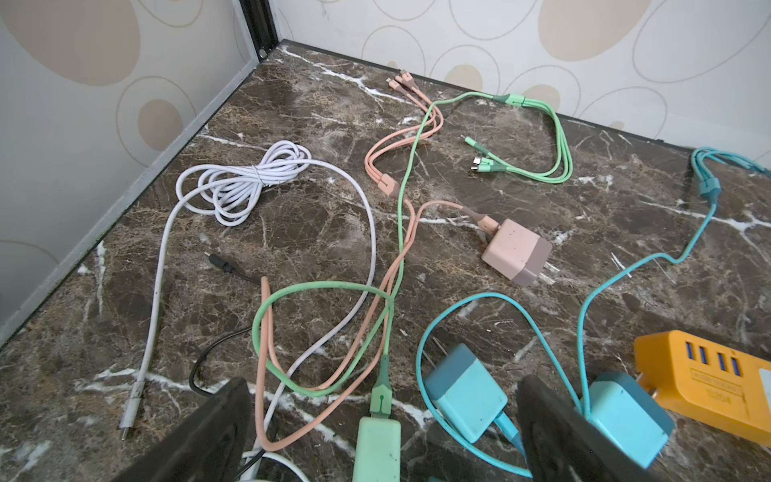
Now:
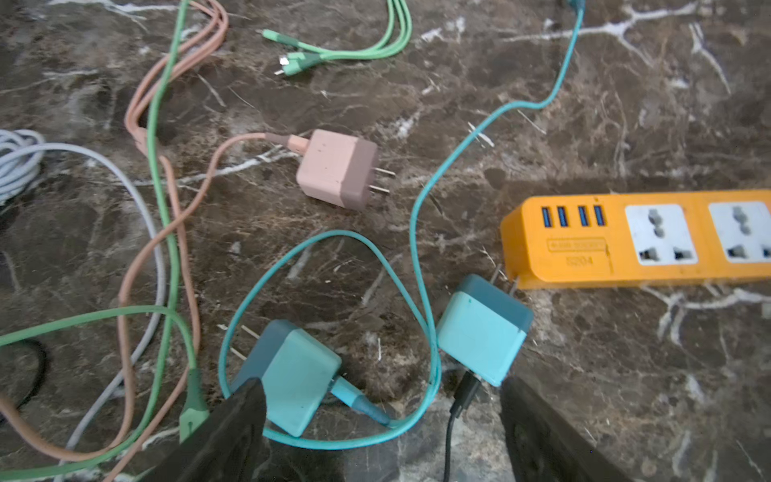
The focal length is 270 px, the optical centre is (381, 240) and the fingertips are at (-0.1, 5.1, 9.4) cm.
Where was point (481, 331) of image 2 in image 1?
[630, 422]
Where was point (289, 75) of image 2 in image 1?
[479, 171]
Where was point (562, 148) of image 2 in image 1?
[689, 300]
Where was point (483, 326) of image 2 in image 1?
[632, 418]
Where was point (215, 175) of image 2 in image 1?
[418, 221]
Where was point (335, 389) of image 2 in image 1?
[500, 419]
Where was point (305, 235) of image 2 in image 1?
[475, 288]
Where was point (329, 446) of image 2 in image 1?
[493, 462]
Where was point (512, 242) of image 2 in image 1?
[649, 359]
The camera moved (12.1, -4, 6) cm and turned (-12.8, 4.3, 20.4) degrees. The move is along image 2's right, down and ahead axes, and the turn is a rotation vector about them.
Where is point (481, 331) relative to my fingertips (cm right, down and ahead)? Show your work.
In image 1: (630, 422)
Lens distortion: small
With the camera's turn undone = (630, 422) rotated by (12.8, -4.3, -20.4) degrees = (609, 260)
Shift in x = 609 - 481 = 128 px
Pixels from centre = 609 - 381 = 228 px
Depth = (focal length × move right - pixels from centre × move ahead) / shift = (270 × 12.1 - 228 × 6) / 128 = (3267 - 1368) / 128 = 1899 / 128 = 14.8 cm
Right of the camera ≈ 5.5 cm
Down from the camera ≈ 4.7 cm
From the fingertips = (right, down, depth) - fingertips = (5.5, 4.7, 14.8) - (-0.1, 5.1, 9.4) = (5.6, -0.4, 5.4) cm
Is that point where the fingertips would close? no
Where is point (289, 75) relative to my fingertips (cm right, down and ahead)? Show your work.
In image 1: (479, 171)
Lens distortion: small
With the camera's turn undone = (479, 171) rotated by (12.8, -4.3, -20.4) degrees = (422, 75)
Shift in x = 422 - 289 = 133 px
Pixels from centre = 422 - 381 = 41 px
Depth = (focal length × move right - pixels from centre × move ahead) / shift = (270 × 12.1 - 41 × 6) / 133 = (3267 - 246) / 133 = 3021 / 133 = 22.7 cm
Right of the camera ≈ -7.7 cm
Down from the camera ≈ -13.0 cm
From the fingertips = (right, down, depth) - fingertips = (-7.7, -13.0, 22.7) - (-0.1, 5.1, 9.4) = (-7.6, -18.1, 13.3) cm
Is that point where the fingertips would close? no
